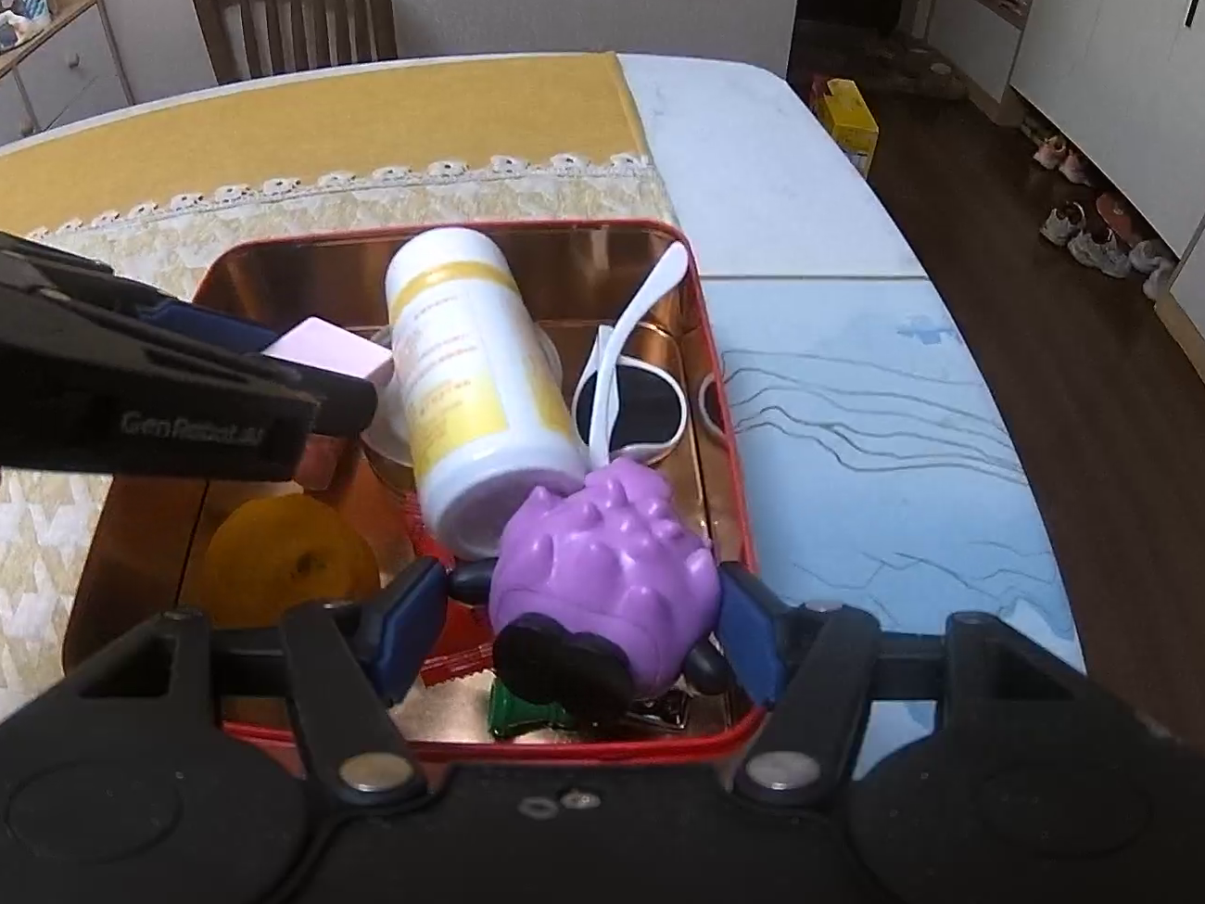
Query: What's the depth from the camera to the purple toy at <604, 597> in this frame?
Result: Approx. 12.2cm
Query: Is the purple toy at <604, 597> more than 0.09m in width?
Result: No
